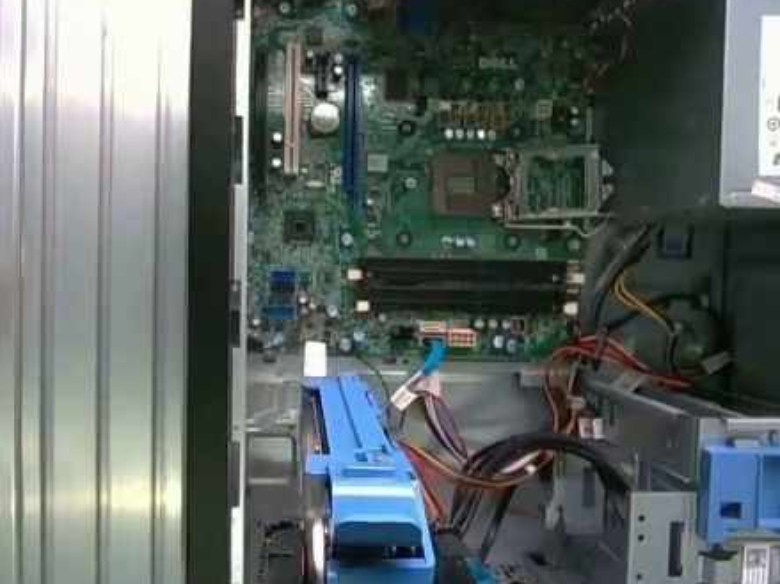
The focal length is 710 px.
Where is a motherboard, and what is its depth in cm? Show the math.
Position in the image: (427, 176)
Edges: (422, 345), (432, 31)
Size in the image = √((432 - 422)² + (345 - 31)²) = 314 px
True size ≈ 21.3 cm
Depth = focal length × true size / size in the image = 710 × 21.3 / 314 = 48.2 cm
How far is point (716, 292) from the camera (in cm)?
49.5
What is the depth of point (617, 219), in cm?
45.5
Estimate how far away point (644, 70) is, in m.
0.42
